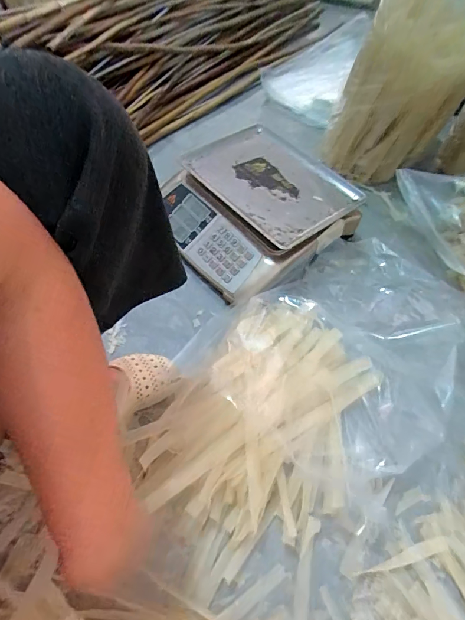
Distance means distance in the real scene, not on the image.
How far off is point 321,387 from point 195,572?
0.301 metres

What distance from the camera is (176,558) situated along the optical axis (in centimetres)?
48.2

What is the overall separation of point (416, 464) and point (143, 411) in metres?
0.421

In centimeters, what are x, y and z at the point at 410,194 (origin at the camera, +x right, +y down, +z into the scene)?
(35.6, -23.1, 73.9)

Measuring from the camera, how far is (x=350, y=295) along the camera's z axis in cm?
71.7

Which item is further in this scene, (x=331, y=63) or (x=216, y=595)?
(x=331, y=63)

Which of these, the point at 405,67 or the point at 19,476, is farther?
the point at 405,67

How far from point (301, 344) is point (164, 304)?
270mm

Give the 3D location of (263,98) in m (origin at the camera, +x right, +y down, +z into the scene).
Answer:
(0.097, -0.660, 1.153)

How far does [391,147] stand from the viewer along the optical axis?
875 millimetres

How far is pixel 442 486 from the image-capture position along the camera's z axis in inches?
21.22

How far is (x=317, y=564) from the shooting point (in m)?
0.483

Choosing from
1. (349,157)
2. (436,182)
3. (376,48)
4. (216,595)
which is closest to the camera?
(216,595)

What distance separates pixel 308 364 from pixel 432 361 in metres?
0.221

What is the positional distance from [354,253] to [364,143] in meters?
0.293

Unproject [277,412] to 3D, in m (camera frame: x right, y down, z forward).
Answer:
(0.061, 0.141, 0.509)

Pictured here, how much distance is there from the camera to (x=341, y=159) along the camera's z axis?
93.1cm

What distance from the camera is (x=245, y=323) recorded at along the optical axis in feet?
1.818

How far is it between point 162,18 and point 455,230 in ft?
3.915

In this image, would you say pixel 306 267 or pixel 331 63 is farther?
pixel 331 63

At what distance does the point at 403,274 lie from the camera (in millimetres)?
777

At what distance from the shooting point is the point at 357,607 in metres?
0.456

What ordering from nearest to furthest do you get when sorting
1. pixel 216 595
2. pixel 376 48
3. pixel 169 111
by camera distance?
pixel 216 595 < pixel 376 48 < pixel 169 111
